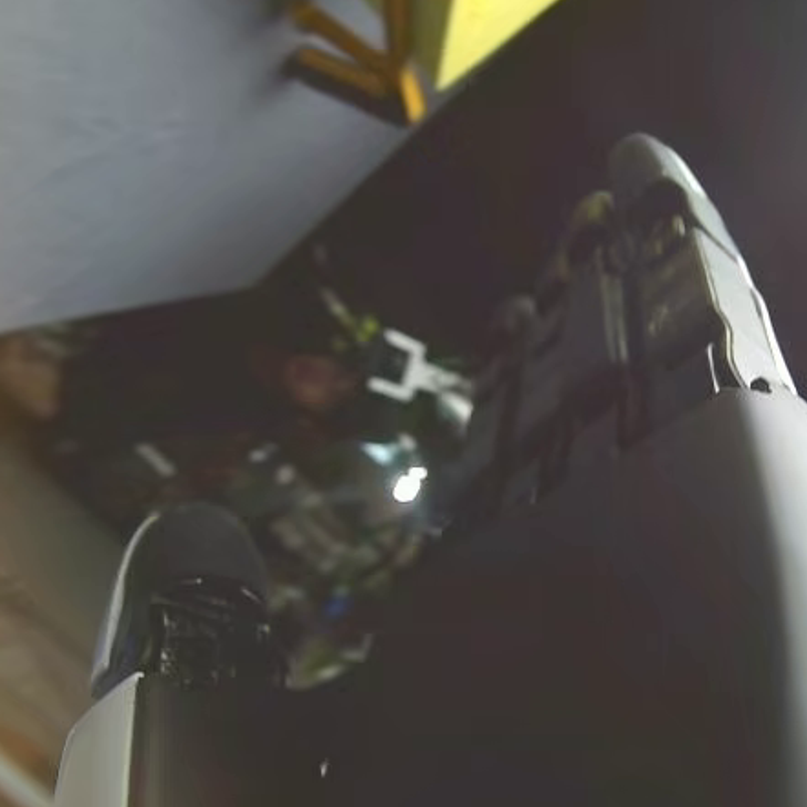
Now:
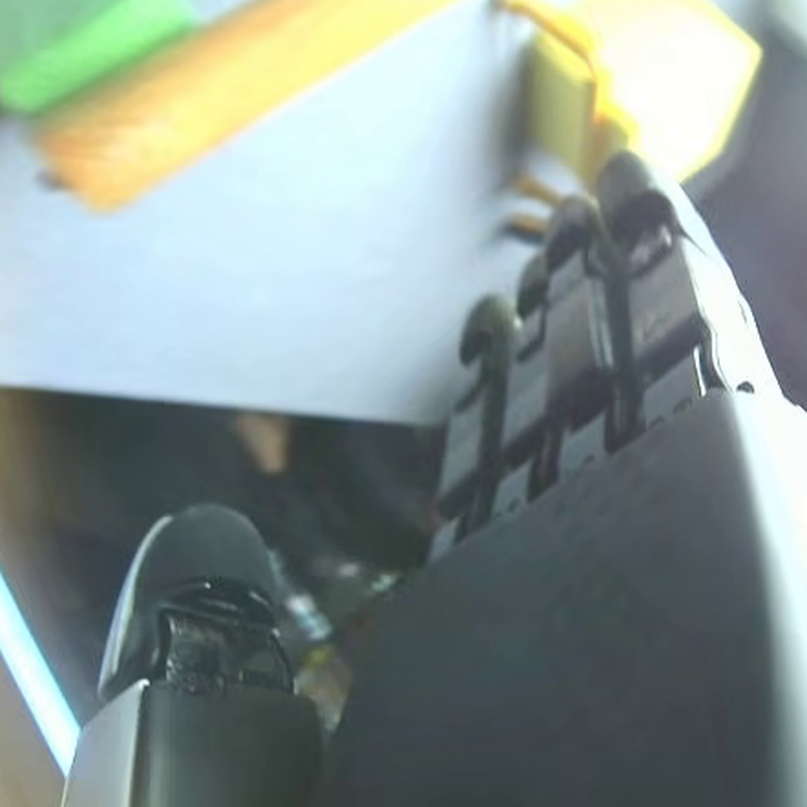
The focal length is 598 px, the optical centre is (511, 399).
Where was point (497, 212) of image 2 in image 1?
[277, 45]
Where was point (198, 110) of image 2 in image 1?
out of view
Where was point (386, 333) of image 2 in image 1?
[136, 216]
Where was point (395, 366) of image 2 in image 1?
[165, 247]
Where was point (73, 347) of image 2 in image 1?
out of view
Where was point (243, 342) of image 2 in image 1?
out of view
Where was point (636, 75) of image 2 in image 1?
out of view
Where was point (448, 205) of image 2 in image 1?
[184, 48]
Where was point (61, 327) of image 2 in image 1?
out of view
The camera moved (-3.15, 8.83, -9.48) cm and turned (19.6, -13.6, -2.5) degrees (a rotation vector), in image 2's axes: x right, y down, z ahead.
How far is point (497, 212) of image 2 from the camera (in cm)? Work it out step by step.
Match in image 1: (277, 45)
Lens distortion: small
Corrected for the turn = (277, 45) rotated by (-19.6, 13.6, 2.5) degrees = (457, 289)
Disparity in y = 289 - 212 = 77 px
Pixels from centre = 289 - 399 = -110 px
Depth = (focal length · move down - pixels from centre · move ahead) / disparity = (598 · 8.83 - (-110) · (-9.48)) / 77 = (5280.34 - 1042.8) / 77 = 4237.54 / 77 = 55.0 cm
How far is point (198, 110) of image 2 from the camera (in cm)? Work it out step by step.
Match in image 1: out of view, so can't triangulate
Depth by eye ≈ 18.9 cm
